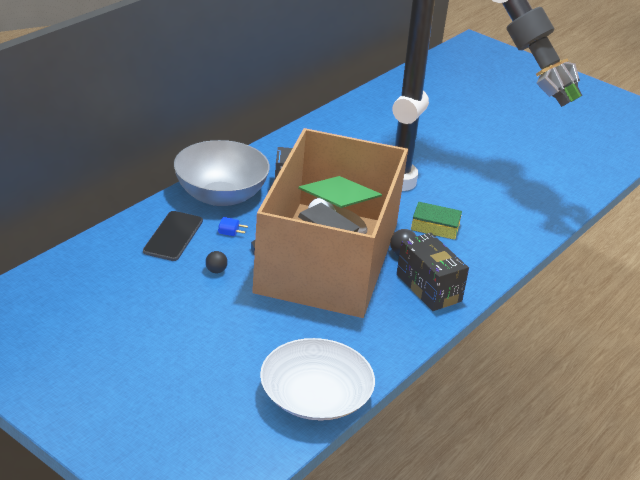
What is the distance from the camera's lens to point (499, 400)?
9.740 ft

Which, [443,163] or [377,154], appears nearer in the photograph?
[377,154]

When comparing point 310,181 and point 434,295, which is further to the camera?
point 310,181

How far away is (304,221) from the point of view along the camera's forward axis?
1759 millimetres

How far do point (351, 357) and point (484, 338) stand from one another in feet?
5.04

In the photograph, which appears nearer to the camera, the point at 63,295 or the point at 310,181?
the point at 63,295

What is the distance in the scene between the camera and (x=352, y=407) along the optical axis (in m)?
1.64

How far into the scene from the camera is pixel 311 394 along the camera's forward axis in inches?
65.72

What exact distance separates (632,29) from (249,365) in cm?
394.8

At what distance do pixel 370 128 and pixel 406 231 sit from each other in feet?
1.53

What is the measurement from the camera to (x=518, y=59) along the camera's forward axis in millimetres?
2715

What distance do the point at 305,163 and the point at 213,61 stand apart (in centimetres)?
32.5

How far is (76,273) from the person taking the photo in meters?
1.87

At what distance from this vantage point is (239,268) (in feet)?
6.30

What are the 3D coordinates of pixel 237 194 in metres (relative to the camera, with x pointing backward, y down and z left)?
(-2.014, -0.086, 0.155)

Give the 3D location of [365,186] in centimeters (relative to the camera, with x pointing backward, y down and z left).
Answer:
(-203.8, -10.2, -8.7)

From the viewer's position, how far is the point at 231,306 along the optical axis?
1833 millimetres
